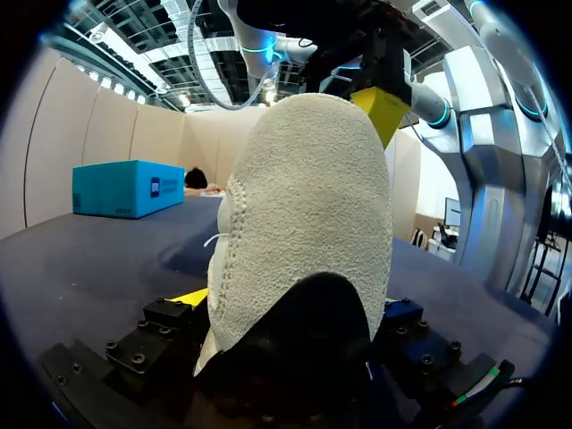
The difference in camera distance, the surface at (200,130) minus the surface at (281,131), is 88 in.
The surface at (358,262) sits 2 in from the camera.
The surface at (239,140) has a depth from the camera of 89 in.
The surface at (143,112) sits 65 in from the camera.
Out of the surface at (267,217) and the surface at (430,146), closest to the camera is the surface at (267,217).
